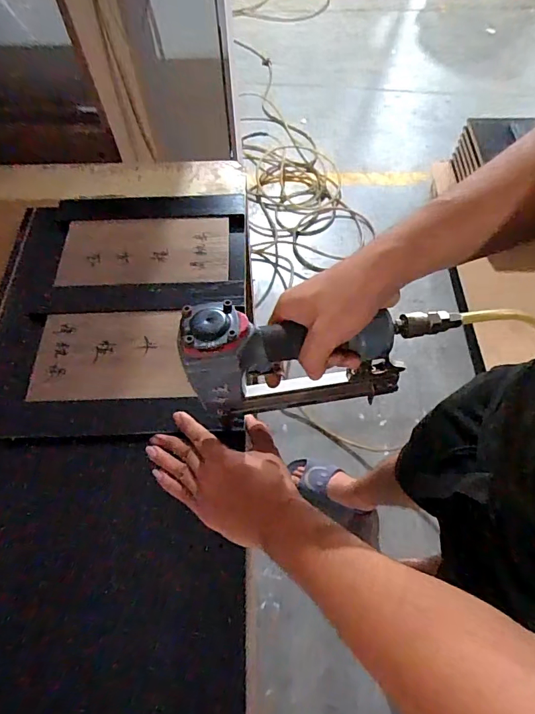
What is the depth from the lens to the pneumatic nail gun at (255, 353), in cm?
43.9
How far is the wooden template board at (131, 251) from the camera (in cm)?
65.3
